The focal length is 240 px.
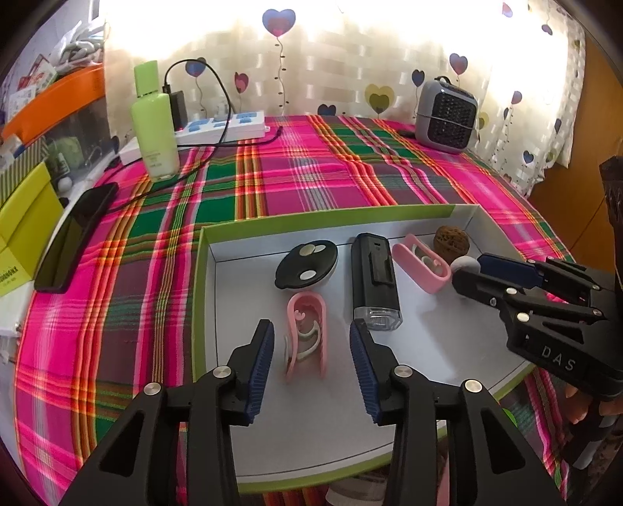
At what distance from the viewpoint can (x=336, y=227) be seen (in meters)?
0.164

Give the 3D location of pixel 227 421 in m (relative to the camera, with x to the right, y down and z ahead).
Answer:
(-0.027, 0.052, 0.063)

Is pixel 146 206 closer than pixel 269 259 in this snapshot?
No

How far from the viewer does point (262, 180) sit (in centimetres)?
23.9

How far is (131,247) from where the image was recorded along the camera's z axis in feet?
0.565

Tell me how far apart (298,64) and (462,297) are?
47.9cm

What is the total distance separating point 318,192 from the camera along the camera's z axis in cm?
22.9

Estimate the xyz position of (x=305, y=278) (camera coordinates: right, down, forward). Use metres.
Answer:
(-0.003, 0.008, 0.137)

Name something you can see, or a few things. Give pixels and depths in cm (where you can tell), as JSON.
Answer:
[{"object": "grey mushroom-shaped knob", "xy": [465, 265]}, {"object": "black phone", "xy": [74, 238]}, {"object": "grey fan heater", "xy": [446, 115], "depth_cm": 30.3}, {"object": "brown walnut", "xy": [452, 240], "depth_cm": 16.5}, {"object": "black charger", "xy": [178, 110], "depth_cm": 27.1}, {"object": "green bottle", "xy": [154, 125], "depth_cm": 19.0}]

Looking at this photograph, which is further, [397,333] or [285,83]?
[285,83]

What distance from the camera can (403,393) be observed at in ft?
0.223

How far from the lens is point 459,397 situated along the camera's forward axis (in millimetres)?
62

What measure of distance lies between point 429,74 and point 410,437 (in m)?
0.646

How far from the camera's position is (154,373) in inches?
4.42

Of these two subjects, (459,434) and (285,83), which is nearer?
(459,434)

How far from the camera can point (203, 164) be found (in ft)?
0.864

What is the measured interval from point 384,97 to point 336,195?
401mm

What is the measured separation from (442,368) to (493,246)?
5.07 inches
